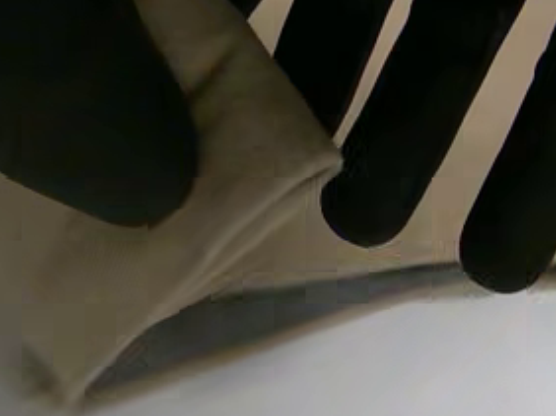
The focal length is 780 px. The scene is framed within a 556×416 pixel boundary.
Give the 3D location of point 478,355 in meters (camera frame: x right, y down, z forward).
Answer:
(0.069, 0.051, 0.268)

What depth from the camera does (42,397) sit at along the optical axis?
0.618ft

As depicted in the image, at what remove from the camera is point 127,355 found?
201 millimetres

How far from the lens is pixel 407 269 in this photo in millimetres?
260

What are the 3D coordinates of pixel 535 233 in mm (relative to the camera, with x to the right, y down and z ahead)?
(41, 4, 125)

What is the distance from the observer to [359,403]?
0.237 m

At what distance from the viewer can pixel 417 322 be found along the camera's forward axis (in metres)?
0.257

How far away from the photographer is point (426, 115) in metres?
0.136

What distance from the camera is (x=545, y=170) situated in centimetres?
12.3

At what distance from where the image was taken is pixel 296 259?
233 millimetres

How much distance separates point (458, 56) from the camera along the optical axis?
13.5 centimetres

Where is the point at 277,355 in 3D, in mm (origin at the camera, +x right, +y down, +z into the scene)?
(0, 43, 225)
